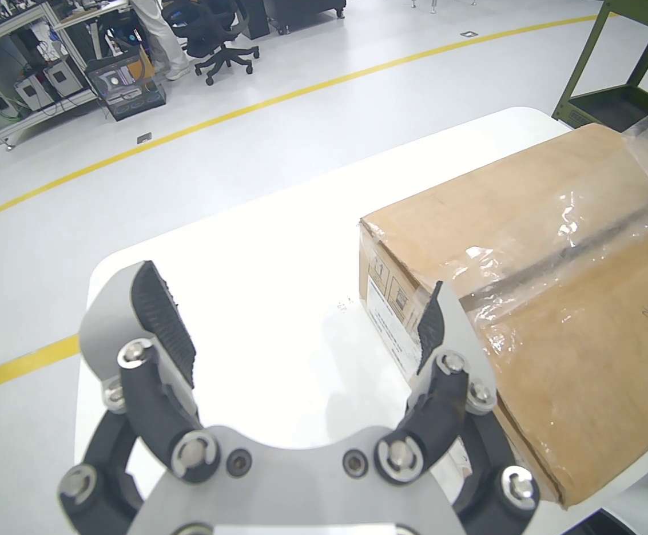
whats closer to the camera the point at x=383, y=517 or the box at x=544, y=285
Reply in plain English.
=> The closer one is the point at x=383, y=517.
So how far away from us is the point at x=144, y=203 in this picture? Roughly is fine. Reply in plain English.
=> About 1.5 m.
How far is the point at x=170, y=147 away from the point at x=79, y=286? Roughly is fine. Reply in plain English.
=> Around 1.1 m.
